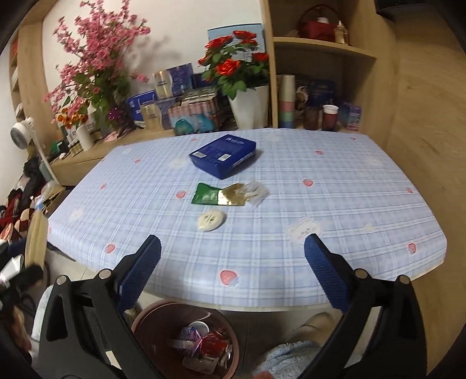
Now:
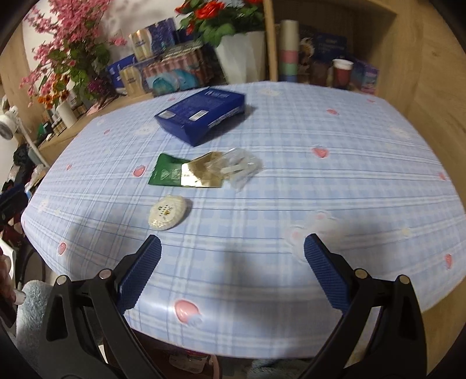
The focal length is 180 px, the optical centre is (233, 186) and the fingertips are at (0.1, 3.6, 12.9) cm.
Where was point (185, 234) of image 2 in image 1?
[224, 233]
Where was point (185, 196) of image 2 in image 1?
[221, 210]
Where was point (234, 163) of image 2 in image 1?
[252, 190]
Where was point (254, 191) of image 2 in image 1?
[265, 207]
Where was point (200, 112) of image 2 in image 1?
[225, 154]
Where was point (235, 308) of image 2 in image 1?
[259, 272]
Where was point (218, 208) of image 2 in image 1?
[244, 217]
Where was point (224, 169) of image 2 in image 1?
[246, 194]
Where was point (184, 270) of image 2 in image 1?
[225, 253]
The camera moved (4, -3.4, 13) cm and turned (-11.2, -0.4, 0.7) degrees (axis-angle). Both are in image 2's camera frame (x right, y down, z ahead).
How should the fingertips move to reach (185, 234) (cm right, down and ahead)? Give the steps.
Match in image 1: (224, 233)
Lens distortion: small
Corrected for the turn = (224, 233) rotated by (11.2, 0.4, -0.7) degrees = (226, 197)
Parallax in x = 226 - 185 = 41 px
Pixels from centre = 226 - 233 = -7 px
Depth = (focal length * move right - pixels from centre * move ahead) / parallax = (180 * 4 - (-7) * 13) / 41 = (720 - (-91)) / 41 = 811 / 41 = 19.8 cm
Right of the camera: about -5.5 cm
Down from the camera: about 5.5 cm
Offset = (right, down, depth) - fingertips = (-5.5, 5.5, 19.8) - (0.1, 3.6, 12.9) = (-5.6, 1.9, 6.9) cm
Would the fingertips close on that exact spot? no
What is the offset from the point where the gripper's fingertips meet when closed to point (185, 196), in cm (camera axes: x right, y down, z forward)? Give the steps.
Match in image 1: (221, 210)
Lens distortion: small
Corrected for the turn = (221, 210) rotated by (11.2, 0.4, -0.7) degrees = (222, 175)
Parallax in x = 222 - 185 = 37 px
Pixels from centre = 222 - 233 = -11 px
Depth = (focal length * move right - pixels from centre * move ahead) / parallax = (180 * 4 - (-11) * 13) / 37 = (720 - (-143)) / 37 = 863 / 37 = 23.3 cm
Right of the camera: about -6.4 cm
Down from the camera: about 1.3 cm
Offset = (right, down, depth) - fingertips = (-6.4, 1.3, 23.3) - (0.1, 3.6, 12.9) = (-6.5, -2.3, 10.4) cm
Would the fingertips close on that exact spot? no
